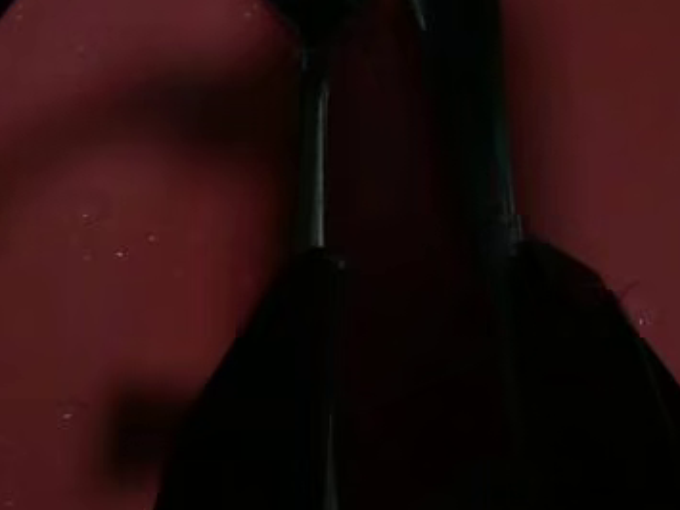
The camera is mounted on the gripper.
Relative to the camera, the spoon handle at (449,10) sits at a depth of 12.1 cm.
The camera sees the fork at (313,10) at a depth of 13.3 cm.
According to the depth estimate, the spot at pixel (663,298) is 11.5 cm from the camera.
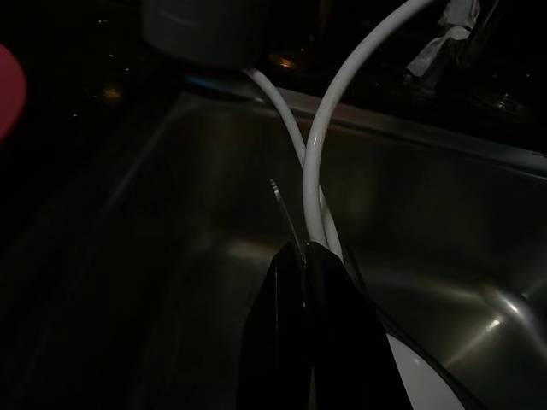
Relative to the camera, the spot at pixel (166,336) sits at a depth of 31.8 cm.
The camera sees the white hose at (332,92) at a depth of 23.5 cm.
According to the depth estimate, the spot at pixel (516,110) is 40.7 cm from the camera.
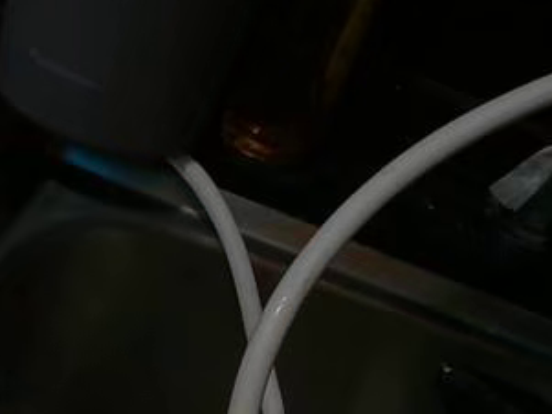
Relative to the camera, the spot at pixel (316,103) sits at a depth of 40.8 cm.
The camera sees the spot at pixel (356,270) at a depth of 37.4 cm.
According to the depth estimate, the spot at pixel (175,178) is 37.5 cm from the camera.
